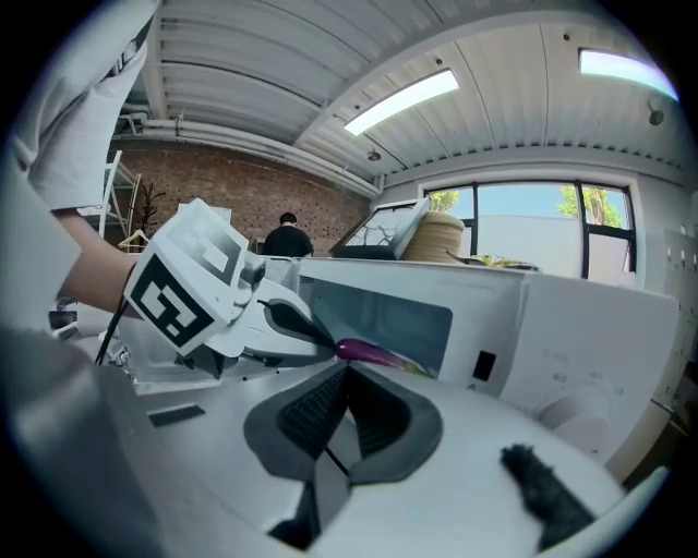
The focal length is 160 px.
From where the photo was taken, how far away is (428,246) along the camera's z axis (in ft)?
0.823

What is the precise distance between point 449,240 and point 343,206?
2.844 metres

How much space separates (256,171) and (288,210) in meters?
0.715

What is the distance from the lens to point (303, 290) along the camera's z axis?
329mm

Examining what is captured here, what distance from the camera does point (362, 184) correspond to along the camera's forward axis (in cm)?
256.6

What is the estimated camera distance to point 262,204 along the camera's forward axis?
1.973 m

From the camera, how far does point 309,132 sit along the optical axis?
1.565 metres

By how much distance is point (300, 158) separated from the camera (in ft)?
6.293

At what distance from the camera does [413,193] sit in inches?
99.01

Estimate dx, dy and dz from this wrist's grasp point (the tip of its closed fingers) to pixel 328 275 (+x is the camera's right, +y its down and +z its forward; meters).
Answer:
(-0.024, -0.059, 0.127)

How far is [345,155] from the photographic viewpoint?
2.221 m

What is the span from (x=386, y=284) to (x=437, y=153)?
9.444 feet

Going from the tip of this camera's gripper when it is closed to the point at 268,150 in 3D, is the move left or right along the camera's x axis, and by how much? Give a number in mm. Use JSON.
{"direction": "left", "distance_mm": 1033}

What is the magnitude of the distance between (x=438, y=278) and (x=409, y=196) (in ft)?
9.830

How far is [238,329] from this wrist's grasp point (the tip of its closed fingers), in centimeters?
8.5

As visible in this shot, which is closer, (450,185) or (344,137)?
(344,137)

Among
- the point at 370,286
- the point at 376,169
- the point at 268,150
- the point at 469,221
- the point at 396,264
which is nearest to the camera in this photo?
the point at 396,264

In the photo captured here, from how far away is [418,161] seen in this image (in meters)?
2.229

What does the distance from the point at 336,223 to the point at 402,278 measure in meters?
2.811

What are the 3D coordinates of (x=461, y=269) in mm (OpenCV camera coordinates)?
(78, -7, 102)

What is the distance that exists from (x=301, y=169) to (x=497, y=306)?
9.212ft

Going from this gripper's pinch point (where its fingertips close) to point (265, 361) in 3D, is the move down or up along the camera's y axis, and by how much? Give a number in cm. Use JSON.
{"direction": "down", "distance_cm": 2.4}

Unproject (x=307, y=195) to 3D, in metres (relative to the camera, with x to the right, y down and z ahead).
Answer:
(-0.678, -1.311, 2.352)

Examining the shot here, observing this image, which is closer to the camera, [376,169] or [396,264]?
[396,264]

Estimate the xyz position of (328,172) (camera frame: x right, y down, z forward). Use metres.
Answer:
(-0.332, -1.636, 2.242)

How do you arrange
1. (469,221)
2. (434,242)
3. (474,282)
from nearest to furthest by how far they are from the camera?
(474,282)
(434,242)
(469,221)
